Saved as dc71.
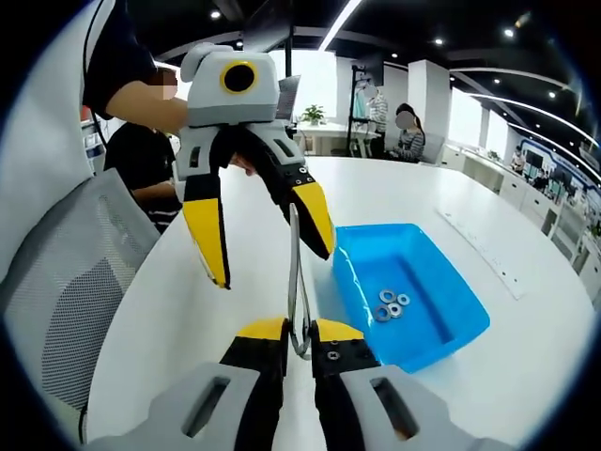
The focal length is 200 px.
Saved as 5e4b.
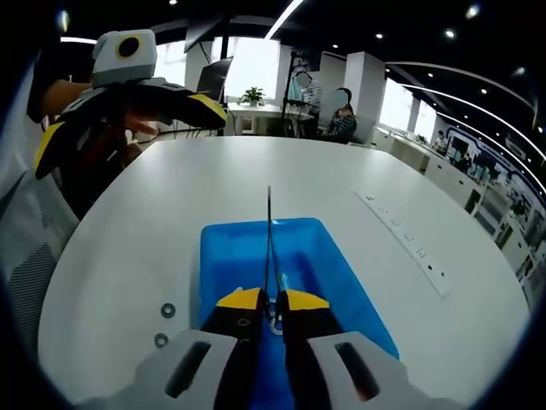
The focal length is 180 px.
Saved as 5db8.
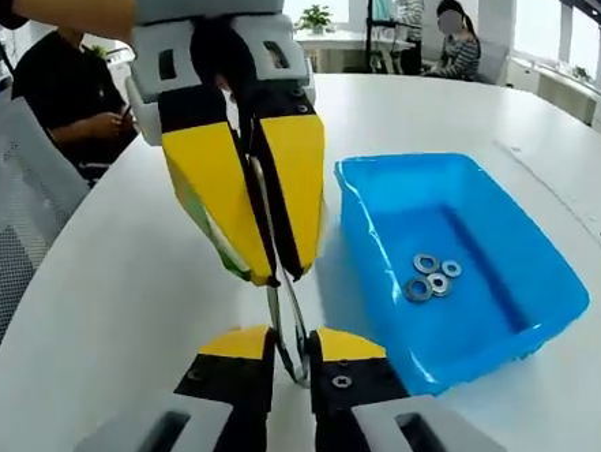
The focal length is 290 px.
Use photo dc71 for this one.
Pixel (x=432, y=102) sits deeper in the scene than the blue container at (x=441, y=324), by 258.0cm.
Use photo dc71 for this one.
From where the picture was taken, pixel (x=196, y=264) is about 24.1cm away.
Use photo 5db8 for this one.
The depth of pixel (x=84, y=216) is 24.6cm.
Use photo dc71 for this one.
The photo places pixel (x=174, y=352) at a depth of 13.5cm.
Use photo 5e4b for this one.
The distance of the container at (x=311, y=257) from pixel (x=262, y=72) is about 451.8cm.
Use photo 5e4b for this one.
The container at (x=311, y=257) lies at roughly 19.4cm from the camera.
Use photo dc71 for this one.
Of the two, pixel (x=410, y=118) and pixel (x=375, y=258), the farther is pixel (x=410, y=118).
